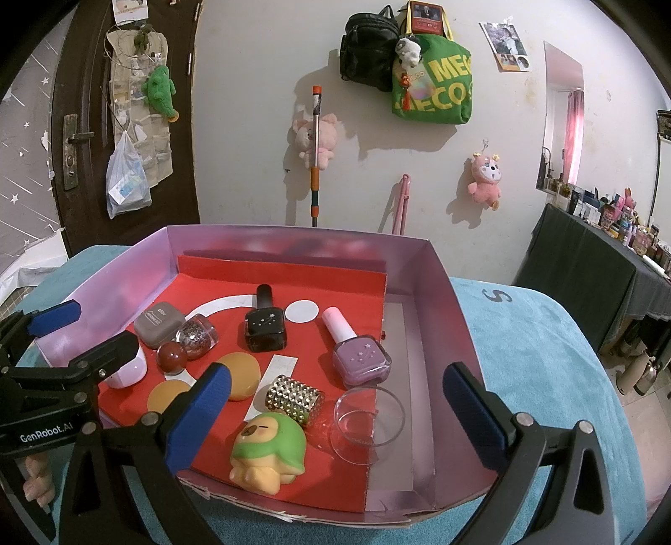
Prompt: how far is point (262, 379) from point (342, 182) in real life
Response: I get 105.9 centimetres.

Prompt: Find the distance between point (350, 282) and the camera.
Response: It's about 25.9 centimetres away.

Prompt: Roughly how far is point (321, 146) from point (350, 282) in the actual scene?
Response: I'd say 86.7 centimetres.

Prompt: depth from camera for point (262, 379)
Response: Maybe 17.9 centimetres.

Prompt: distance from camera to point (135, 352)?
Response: Close to 12.1 centimetres.

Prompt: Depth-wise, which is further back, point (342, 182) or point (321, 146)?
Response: Probably point (342, 182).

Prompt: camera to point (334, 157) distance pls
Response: The depth is 102.0 centimetres.

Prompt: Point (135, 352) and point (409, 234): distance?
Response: Around 119.3 centimetres, point to point.

